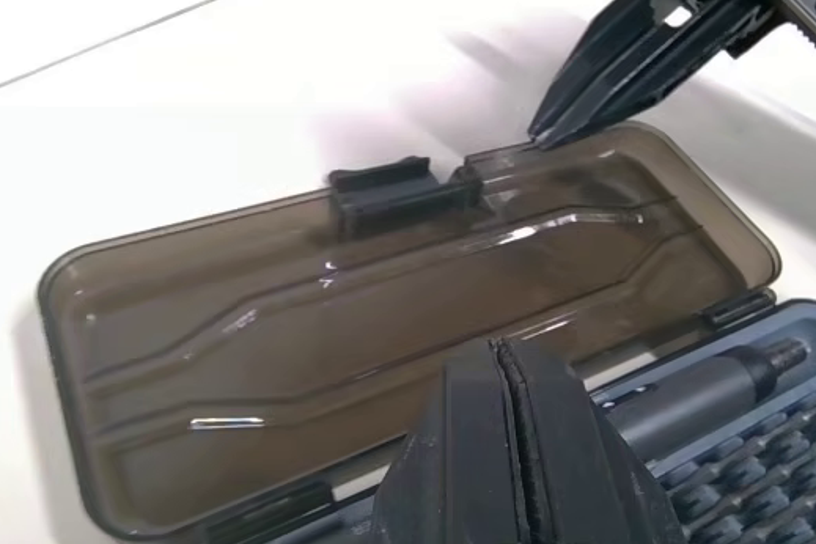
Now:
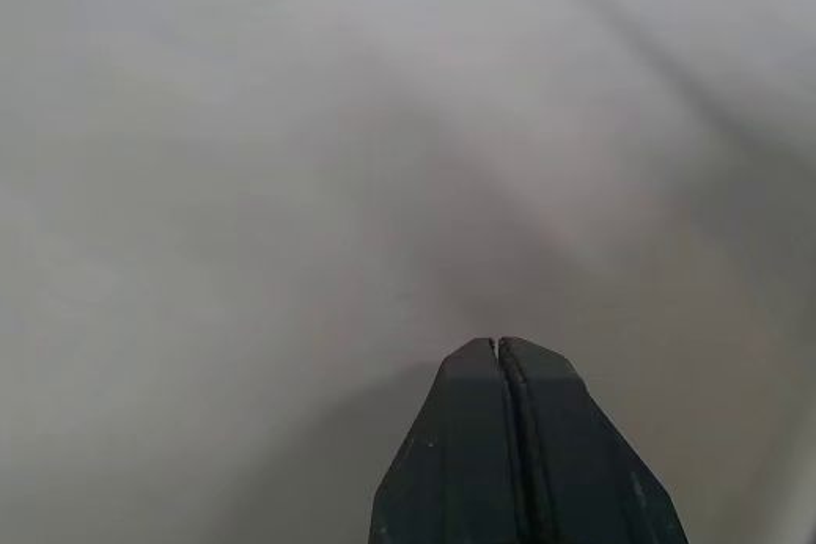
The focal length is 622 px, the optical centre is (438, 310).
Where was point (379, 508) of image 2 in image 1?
on the gripper
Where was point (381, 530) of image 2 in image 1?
on the gripper
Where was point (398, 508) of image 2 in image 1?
on the gripper
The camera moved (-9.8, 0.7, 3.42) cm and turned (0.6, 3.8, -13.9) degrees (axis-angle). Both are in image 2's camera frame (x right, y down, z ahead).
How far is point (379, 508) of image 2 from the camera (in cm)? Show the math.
In image 1: it moves with the camera, so can't triangulate
Depth by eye ≈ 6.5 cm
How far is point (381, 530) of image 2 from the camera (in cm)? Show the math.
In image 1: it moves with the camera, so can't triangulate
Depth by eye ≈ 6.2 cm
